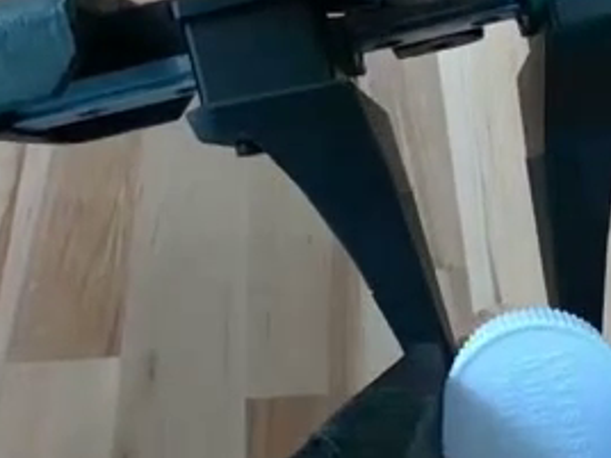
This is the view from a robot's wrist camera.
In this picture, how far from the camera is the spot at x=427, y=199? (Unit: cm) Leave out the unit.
31.3

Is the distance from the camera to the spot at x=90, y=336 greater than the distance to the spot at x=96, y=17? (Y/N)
Y.

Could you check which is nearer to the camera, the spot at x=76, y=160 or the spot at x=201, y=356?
spot at x=201, y=356

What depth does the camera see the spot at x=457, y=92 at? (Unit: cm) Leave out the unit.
34.2

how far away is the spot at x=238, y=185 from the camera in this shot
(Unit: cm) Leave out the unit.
31.9

